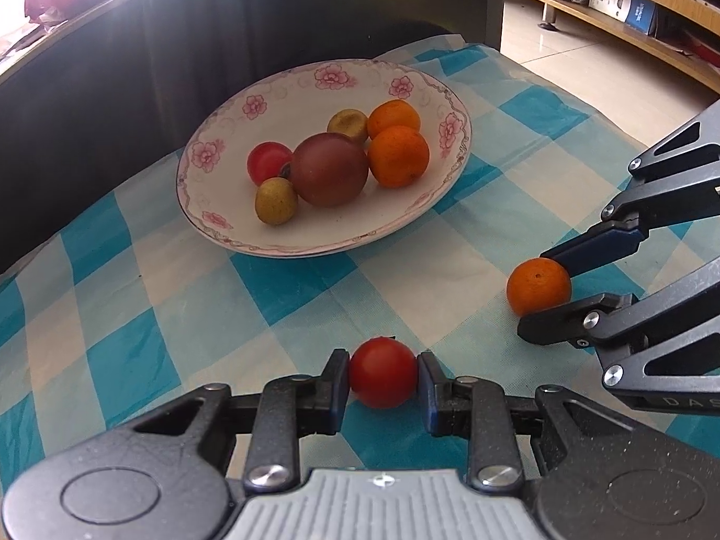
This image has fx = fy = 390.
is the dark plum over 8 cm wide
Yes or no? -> no
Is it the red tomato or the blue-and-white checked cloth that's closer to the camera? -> The red tomato is in front.
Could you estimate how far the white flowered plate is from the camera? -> Looks like 24.0 cm.
